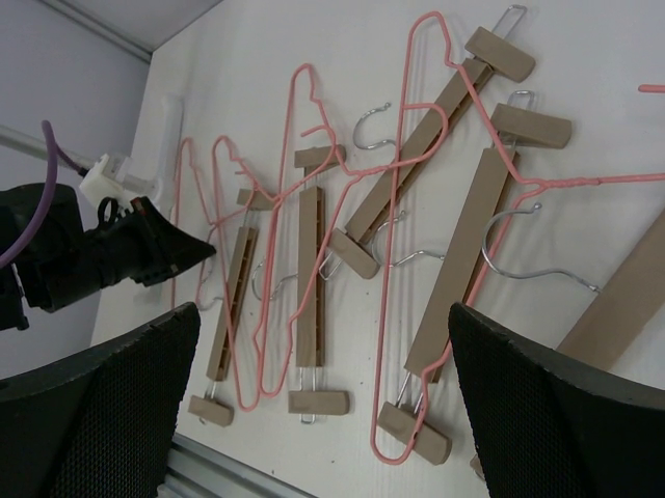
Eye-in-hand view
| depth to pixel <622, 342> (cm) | 24.0 |
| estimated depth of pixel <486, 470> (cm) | 11.2 |
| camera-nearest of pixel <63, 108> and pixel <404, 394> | pixel <404, 394> |
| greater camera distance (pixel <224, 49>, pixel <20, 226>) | pixel <224, 49> |
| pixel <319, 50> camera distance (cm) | 50.5 |
